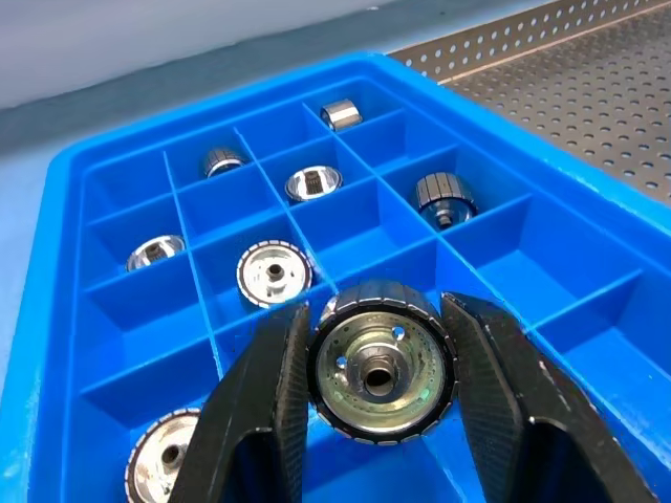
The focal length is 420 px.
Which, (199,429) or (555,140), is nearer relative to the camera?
(199,429)

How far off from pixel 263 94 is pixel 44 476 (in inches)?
8.45

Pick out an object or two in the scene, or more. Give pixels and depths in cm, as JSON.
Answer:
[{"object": "metal roller", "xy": [380, 376], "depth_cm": 9.4}]

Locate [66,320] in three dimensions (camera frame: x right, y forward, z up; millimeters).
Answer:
(-101, 154, -26)

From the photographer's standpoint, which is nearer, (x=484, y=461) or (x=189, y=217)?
(x=484, y=461)

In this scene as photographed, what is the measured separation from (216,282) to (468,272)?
12.0 centimetres

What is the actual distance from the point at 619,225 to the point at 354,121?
6.49 inches

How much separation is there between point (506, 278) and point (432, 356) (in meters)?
0.120

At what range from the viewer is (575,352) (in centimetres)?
16.5

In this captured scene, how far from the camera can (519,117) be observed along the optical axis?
32.3cm

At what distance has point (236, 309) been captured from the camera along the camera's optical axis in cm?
20.4

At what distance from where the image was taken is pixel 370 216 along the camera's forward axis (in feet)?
0.740

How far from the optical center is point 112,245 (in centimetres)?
22.0

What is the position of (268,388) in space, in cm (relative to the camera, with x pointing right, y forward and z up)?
(-1.1, 6.8, -2.2)

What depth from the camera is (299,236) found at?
0.197 metres

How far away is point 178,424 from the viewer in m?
0.139

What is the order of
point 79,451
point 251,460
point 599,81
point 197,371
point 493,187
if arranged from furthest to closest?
point 599,81 → point 493,187 → point 197,371 → point 79,451 → point 251,460

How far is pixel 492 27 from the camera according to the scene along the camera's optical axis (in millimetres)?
425
